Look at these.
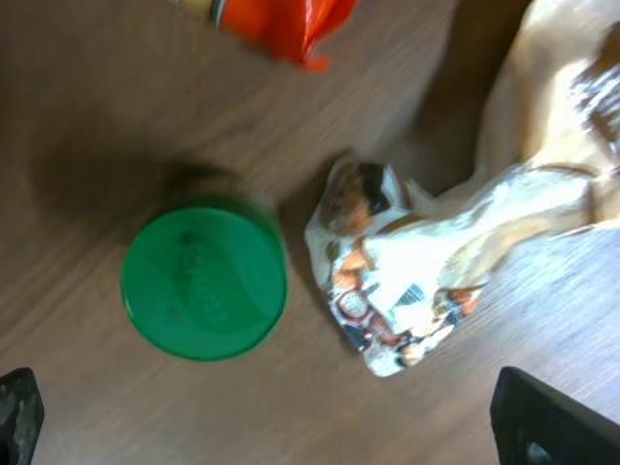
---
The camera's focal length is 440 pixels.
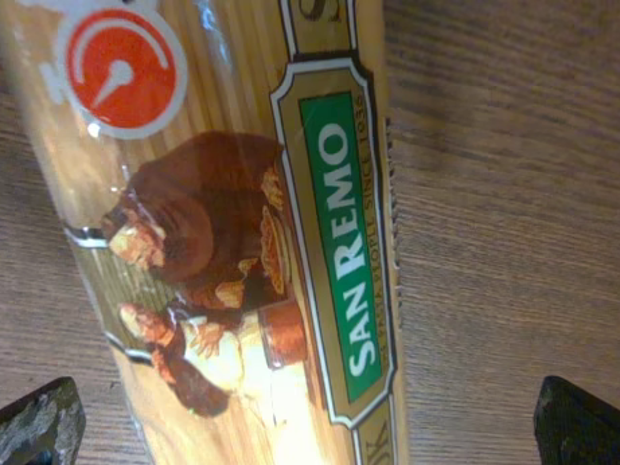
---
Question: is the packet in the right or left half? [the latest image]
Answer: Left

